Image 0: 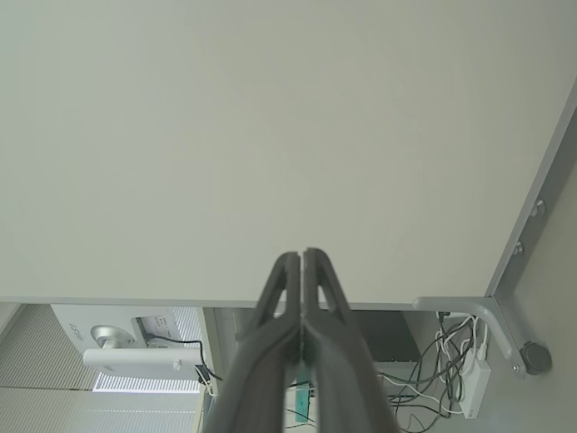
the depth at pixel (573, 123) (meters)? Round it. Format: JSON {"answer_m": 0.73}
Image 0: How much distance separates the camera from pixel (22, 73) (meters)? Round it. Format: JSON {"answer_m": 0.62}
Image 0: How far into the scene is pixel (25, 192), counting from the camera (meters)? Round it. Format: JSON {"answer_m": 0.75}
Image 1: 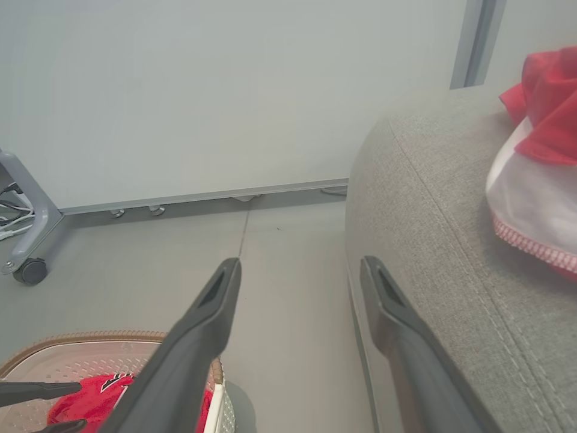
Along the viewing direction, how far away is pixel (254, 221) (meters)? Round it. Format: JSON {"answer_m": 0.71}
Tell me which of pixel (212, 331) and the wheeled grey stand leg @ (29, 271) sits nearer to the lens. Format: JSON {"answer": "pixel (212, 331)"}
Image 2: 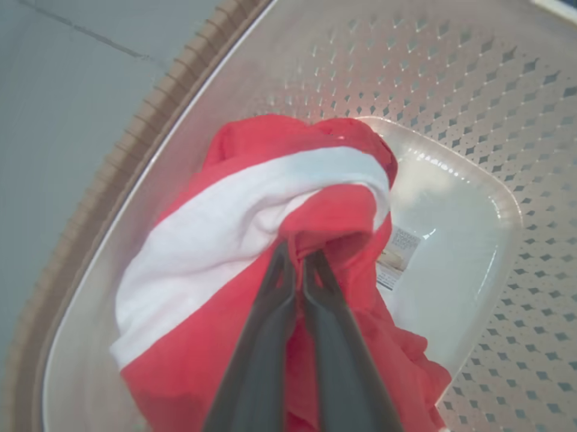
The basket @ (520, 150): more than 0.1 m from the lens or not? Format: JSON {"answer": true}
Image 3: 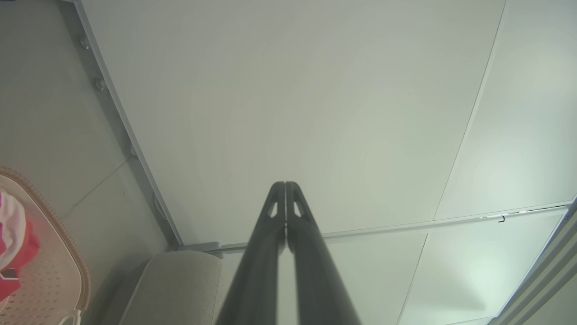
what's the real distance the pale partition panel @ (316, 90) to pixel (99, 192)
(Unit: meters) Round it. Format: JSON {"answer_m": 0.70}
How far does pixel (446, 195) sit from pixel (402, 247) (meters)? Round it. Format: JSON {"answer_m": 0.31}
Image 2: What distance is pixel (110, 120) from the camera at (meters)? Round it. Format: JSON {"answer_m": 0.30}
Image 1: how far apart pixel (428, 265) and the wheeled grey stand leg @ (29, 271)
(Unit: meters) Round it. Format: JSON {"answer_m": 0.81}
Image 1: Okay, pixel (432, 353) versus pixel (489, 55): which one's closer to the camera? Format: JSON {"answer": "pixel (432, 353)"}
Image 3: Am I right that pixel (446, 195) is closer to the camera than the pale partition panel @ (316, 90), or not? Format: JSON {"answer": false}
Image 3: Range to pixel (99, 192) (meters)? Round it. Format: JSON {"answer_m": 0.63}
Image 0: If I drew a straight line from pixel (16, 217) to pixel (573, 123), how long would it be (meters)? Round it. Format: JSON {"answer_m": 1.05}
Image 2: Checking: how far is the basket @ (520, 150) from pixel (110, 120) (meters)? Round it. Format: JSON {"answer_m": 0.35}
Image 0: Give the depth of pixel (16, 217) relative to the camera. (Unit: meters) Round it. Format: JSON {"answer_m": 0.78}
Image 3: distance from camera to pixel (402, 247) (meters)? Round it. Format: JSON {"answer_m": 1.02}
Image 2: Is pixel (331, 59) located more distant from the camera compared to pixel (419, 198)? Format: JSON {"answer": false}
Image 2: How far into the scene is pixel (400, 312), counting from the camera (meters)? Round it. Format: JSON {"answer_m": 0.23}
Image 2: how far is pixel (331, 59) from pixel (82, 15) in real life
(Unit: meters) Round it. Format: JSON {"answer_m": 0.32}
